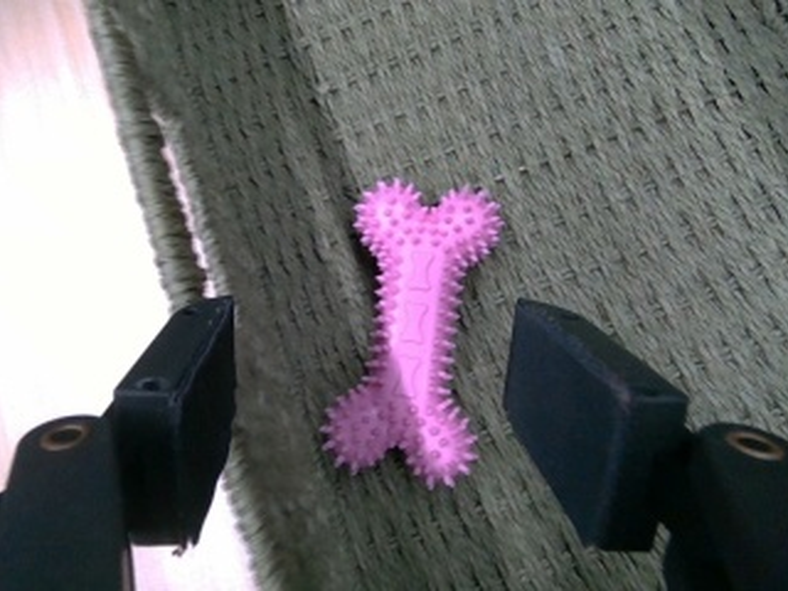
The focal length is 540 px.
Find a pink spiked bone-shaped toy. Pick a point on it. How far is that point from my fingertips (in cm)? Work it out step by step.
Where the fingertips would meet: at (361, 326), depth ~ 11.2 cm
Pink spiked bone-shaped toy: at (397, 412), depth ~ 19.8 cm
Forward = object depth - fingertip depth = 19.8 - 11.2 = 8.6 cm
Right of the fingertips ~ 2.0 cm
Down from the fingertips ~ 3.7 cm
Total distance = sqrt(forward**2 + right**2 + down**2) = sqrt(8.6**2 + 2.0**2 + 3.7**2) = 9.6 cm
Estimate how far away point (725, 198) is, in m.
0.223
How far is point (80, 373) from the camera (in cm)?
25.7
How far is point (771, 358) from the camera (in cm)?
21.0
